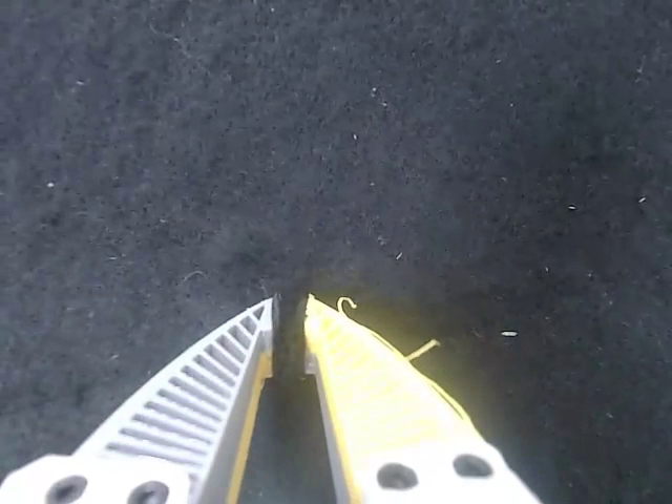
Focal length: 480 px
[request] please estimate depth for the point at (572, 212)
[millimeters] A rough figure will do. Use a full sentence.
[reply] The depth of the point at (572, 212) is 137mm.
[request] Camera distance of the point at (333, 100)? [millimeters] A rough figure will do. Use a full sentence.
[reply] Along the camera's viewing axis, the point at (333, 100) is 132mm out.
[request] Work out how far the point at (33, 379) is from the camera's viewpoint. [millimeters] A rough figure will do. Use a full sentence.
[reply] Relative to the camera, the point at (33, 379) sits at a depth of 123mm.
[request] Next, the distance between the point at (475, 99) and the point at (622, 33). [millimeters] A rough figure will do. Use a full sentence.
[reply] The 3D distance between the point at (475, 99) and the point at (622, 33) comes to 50mm.
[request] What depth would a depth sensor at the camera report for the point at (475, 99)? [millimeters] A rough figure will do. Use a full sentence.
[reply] Measured from the camera, the point at (475, 99) is 136mm away.
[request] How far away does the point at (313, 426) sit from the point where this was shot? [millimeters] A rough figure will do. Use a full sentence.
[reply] The distance from the camera to the point at (313, 426) is 129mm.
